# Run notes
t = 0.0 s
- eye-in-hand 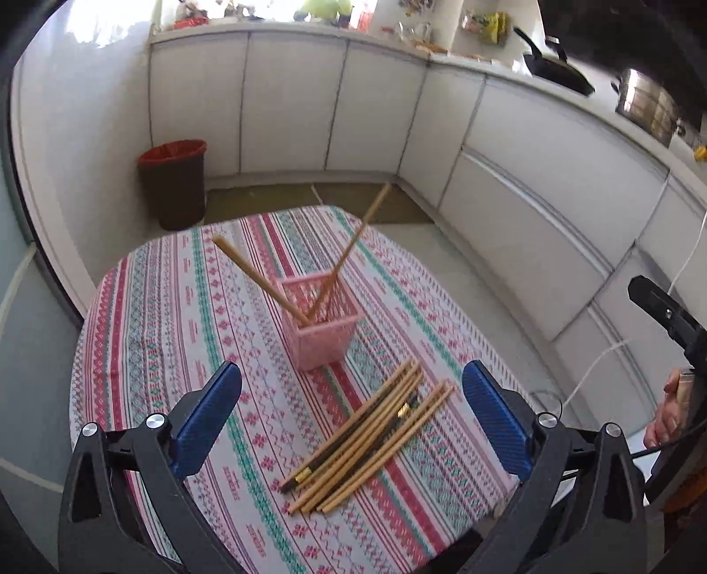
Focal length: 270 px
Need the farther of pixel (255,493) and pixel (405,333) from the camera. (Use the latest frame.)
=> pixel (405,333)
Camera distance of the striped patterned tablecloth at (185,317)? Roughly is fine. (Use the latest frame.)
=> 350 mm
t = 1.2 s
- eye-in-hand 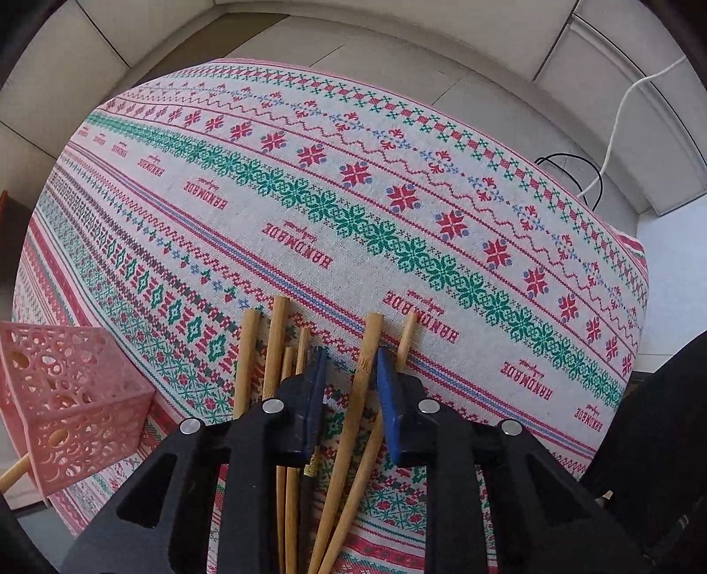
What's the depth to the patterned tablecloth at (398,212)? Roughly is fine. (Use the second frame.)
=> 135 mm
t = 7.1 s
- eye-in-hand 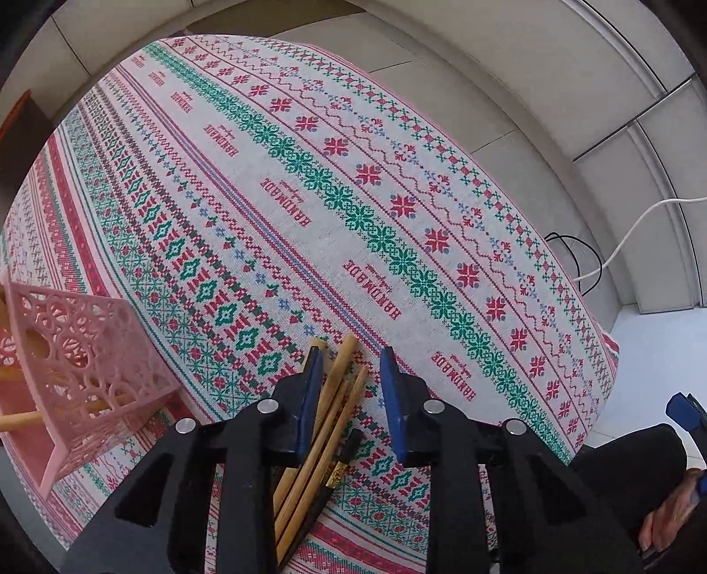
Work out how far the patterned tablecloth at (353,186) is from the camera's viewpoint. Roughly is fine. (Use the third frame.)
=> 156 mm
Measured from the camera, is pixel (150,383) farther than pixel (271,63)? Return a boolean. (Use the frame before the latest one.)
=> false
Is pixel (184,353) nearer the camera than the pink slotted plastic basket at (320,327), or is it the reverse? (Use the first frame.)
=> the pink slotted plastic basket at (320,327)
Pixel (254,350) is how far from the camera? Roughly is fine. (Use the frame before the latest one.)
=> 127 mm
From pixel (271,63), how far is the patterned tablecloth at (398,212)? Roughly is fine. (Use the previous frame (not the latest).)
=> 179 mm
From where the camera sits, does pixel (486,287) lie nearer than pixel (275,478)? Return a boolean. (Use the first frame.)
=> false
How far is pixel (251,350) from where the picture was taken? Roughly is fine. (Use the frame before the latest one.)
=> 125 mm
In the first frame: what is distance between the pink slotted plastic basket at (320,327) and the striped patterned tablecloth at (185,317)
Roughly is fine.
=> 232 mm
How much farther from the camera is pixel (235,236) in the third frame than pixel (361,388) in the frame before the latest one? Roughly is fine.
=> 24 mm
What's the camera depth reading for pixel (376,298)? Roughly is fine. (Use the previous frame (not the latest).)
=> 129 mm
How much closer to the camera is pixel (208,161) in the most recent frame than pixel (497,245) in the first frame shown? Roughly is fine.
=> 722 mm
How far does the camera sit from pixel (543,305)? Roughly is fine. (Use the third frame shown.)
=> 160 mm
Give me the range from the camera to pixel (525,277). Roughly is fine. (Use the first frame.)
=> 774 mm
